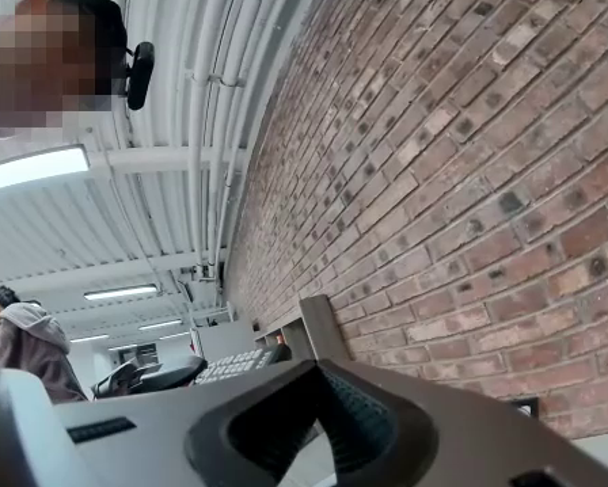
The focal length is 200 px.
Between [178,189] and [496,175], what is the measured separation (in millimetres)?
2421

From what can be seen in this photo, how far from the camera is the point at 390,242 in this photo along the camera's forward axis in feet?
1.730

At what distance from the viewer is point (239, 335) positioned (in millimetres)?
1700

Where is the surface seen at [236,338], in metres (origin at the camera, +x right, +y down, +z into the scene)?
(-0.605, 0.834, 1.673)

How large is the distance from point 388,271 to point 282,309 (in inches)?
34.50

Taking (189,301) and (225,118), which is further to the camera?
(189,301)

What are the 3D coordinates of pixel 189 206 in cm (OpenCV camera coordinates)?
(-133.7, -44.1, 224.5)

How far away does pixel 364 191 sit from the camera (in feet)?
1.946

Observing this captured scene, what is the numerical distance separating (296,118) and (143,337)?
18.323ft

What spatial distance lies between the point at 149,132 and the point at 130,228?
137.3cm

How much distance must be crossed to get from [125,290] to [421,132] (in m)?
3.992

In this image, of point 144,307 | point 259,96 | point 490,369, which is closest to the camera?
point 490,369

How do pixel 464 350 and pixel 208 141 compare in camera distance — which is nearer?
pixel 464 350

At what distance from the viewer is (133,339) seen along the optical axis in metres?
3.886

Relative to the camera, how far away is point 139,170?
144.7 cm

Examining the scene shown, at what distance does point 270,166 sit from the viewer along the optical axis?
3.996 ft

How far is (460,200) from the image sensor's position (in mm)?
356

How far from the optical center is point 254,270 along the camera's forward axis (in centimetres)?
173.4

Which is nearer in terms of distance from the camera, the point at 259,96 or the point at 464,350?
the point at 464,350

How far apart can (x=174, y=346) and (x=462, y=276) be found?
219.31 inches

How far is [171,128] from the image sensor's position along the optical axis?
4.655 feet

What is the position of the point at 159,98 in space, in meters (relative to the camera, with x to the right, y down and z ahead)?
(-1.070, -1.086, 1.194)

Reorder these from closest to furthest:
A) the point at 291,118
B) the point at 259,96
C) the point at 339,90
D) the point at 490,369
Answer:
the point at 490,369 < the point at 339,90 < the point at 291,118 < the point at 259,96
